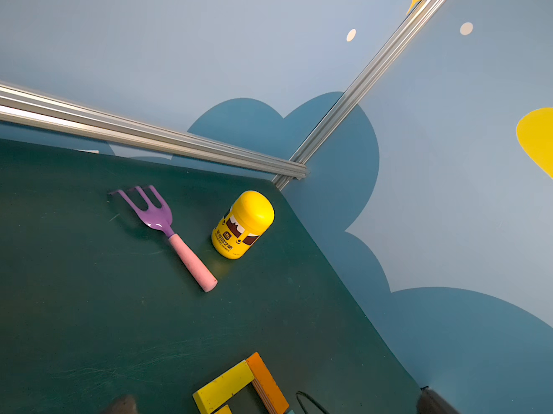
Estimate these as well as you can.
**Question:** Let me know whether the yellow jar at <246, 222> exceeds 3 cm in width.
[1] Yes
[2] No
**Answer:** 1

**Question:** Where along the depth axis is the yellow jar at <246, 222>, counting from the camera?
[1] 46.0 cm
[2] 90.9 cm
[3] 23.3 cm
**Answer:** 1

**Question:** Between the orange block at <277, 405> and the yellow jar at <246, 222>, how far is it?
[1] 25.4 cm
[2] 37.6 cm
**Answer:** 1

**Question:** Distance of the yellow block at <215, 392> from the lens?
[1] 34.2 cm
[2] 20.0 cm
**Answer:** 1

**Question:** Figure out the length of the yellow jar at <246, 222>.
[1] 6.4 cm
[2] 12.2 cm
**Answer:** 2

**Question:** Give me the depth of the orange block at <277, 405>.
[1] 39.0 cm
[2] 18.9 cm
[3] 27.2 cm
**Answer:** 1

